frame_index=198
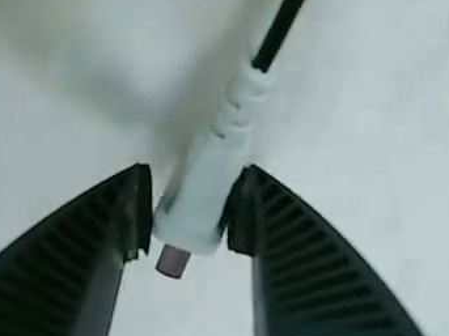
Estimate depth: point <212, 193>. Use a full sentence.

Relative to the camera, point <212, 193> sits at a depth of 12.5 cm.

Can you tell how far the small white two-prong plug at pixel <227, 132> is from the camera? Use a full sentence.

The distance from the camera to the small white two-prong plug at pixel <227, 132> is 12.0 cm.

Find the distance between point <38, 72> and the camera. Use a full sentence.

The camera sees point <38, 72> at a depth of 12.8 cm.

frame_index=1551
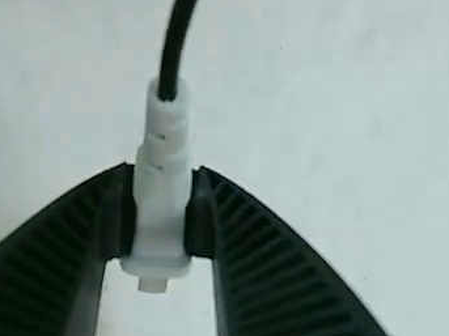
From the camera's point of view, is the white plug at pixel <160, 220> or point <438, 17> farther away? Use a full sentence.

Depth comparison of point <438, 17> and the white plug at pixel <160, 220>: the farther is point <438, 17>.

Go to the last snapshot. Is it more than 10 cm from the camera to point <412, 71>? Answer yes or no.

yes

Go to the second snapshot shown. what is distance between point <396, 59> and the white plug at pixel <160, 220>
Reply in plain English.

Straight-line distance, point <396, 59> to the white plug at pixel <160, 220>: 12.1 cm.

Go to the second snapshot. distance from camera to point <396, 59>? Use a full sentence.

Along the camera's viewing axis, point <396, 59> is 20.9 cm out.

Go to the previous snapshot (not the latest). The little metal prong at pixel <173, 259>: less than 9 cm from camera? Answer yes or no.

no

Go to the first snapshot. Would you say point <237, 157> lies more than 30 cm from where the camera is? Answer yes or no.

no

